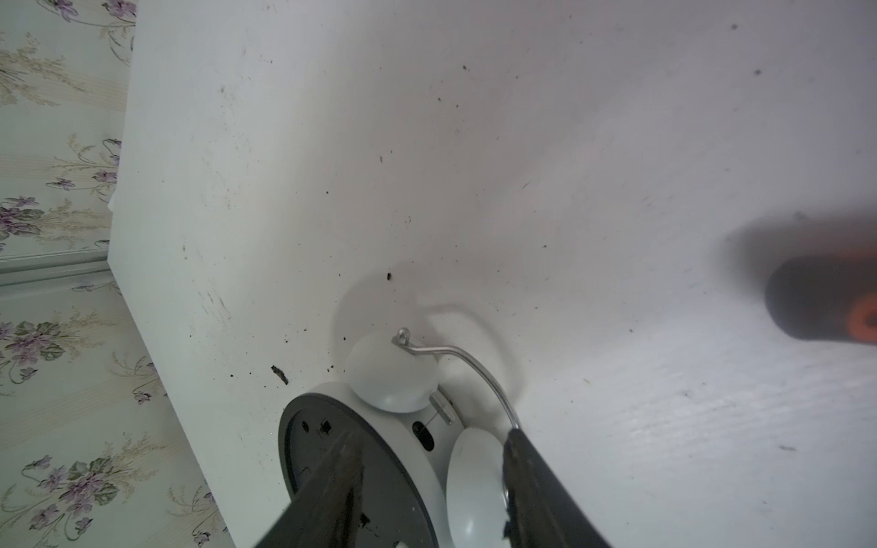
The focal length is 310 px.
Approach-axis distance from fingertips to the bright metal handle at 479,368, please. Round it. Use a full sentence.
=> The bright metal handle at 479,368 lies ahead of the gripper tips, along the gripper axis, by 0.06 metres.
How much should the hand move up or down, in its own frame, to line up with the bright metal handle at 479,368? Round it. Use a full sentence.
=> The up/down move of the end effector in its own frame that lines it up with the bright metal handle at 479,368 is 0.03 metres down.
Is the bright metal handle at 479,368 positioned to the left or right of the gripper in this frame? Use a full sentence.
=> The side of the gripper that the bright metal handle at 479,368 is on is the right.
